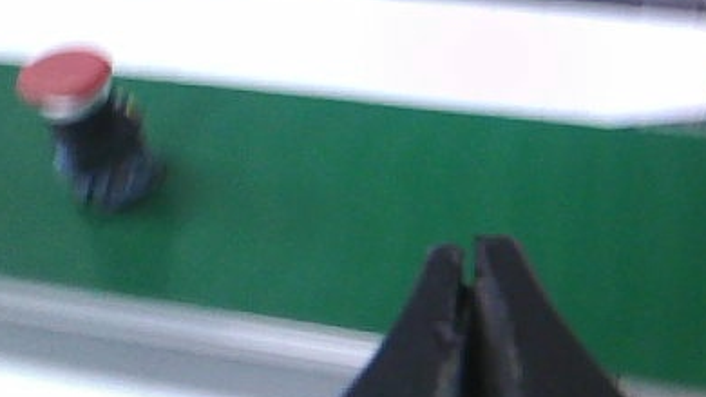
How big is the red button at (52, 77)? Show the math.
Real size: about 3.9 cm
Edges: (18, 79), (110, 74)
Apparent size = sqrt((110 - 18)^2 + (79 - 74)^2) = 92 px
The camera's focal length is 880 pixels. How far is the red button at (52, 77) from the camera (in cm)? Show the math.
Depth = focal length * real size / apparent size = 880 * 3.9 / 92 = 37.3 cm
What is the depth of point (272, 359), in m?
0.37
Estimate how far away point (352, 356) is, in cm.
35.5
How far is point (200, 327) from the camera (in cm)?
36.7
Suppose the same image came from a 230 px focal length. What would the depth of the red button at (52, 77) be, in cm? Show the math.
Depth = focal length * real size / apparent size = 230 * 3.9 / 92 = 9.8 cm
